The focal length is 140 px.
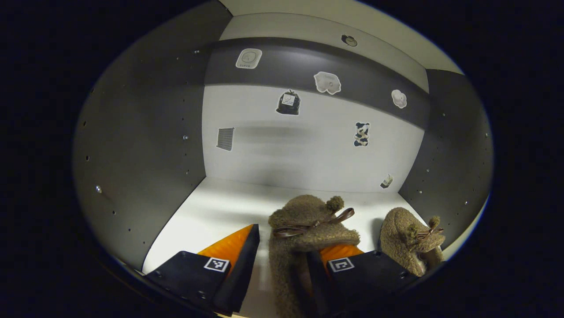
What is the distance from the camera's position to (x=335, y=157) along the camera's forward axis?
0.796 ft

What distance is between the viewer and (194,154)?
0.21 metres

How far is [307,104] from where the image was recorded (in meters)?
0.20

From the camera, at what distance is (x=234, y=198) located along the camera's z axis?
22.4cm

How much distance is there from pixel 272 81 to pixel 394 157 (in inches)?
11.87

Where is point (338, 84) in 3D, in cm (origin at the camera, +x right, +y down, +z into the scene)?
(9.3, -13.8, 18.2)

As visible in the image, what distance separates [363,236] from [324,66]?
30.8 cm

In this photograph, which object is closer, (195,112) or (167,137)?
(167,137)

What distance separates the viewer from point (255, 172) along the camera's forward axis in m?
0.26

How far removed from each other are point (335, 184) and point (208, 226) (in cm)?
24.6

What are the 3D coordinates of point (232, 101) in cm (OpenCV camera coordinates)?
(-7.6, -10.7, 19.8)

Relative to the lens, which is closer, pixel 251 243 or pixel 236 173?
pixel 251 243

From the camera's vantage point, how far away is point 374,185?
0.900 feet

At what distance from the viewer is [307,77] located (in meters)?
0.18

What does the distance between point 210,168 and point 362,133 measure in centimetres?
29.8

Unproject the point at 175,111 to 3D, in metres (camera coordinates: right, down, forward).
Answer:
(-0.135, -0.072, 0.133)

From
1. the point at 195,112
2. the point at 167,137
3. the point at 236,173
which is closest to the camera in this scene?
the point at 167,137

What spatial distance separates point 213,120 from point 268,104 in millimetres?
98

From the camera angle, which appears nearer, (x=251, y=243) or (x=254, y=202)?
(x=251, y=243)

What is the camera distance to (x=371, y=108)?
19.7 cm

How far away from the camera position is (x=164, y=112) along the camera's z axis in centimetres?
11.5

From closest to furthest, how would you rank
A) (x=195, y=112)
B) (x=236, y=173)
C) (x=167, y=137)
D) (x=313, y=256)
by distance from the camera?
1. (x=313, y=256)
2. (x=167, y=137)
3. (x=195, y=112)
4. (x=236, y=173)

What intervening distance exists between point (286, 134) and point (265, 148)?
0.04 m
